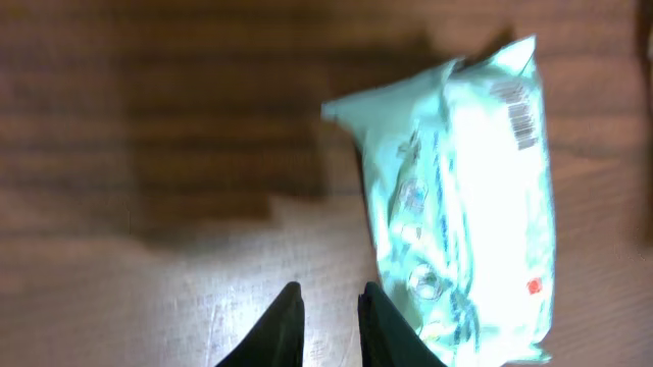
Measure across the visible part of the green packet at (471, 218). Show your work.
Physical span ≈ 6.6 cm
Opposite edges: (376, 247), (551, 195)
Span in pixels = √((551 − 376)² + (247 − 195)²) = 183 px
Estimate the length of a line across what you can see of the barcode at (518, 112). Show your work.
Physical span ≈ 2.3 cm
Opposite edges: (503, 81), (534, 145)
Span in pixels = √((534 − 503)² + (145 − 81)²) = 71 px
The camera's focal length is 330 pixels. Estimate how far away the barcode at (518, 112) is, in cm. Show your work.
Depth = focal length × physical span / span in pixels = 330 × 2.3 / 71 = 10.7 cm
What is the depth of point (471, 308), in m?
0.113
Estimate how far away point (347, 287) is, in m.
0.131
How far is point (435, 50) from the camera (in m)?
0.121
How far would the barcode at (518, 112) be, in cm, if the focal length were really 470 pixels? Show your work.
Depth = focal length × physical span / span in pixels = 470 × 2.3 / 71 = 15.2 cm
